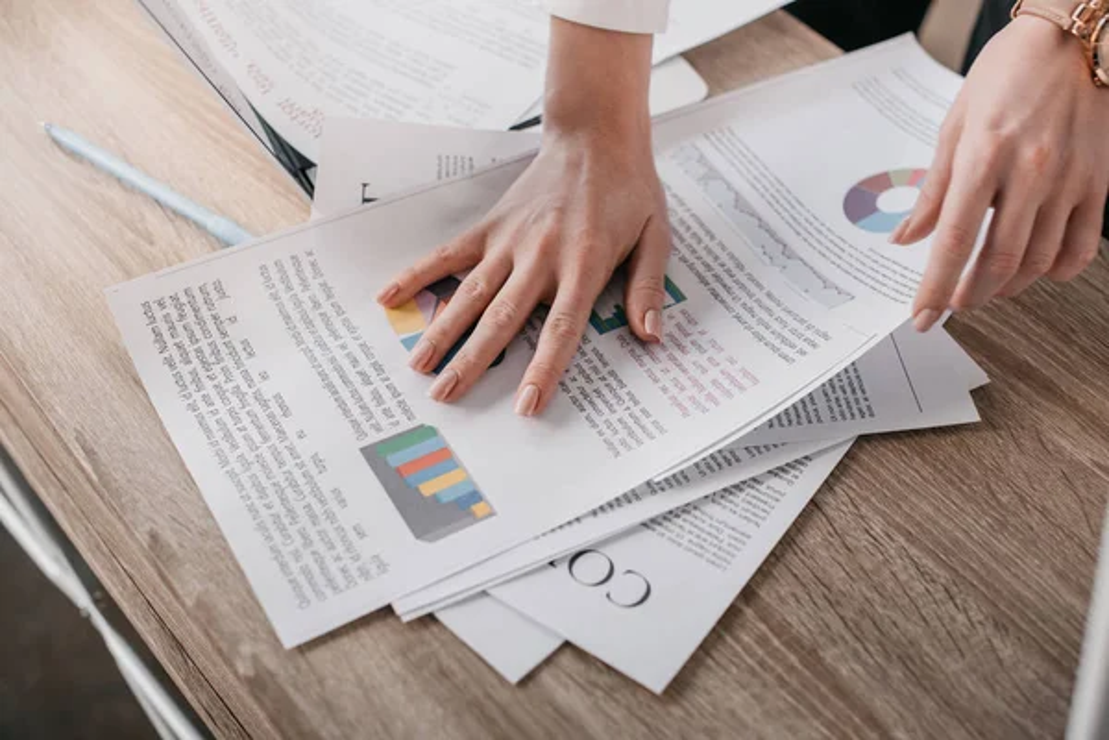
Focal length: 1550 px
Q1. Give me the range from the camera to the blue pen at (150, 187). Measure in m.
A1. Roughly 0.591 m

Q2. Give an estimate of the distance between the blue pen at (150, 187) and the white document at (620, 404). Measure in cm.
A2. Roughly 20.4 cm

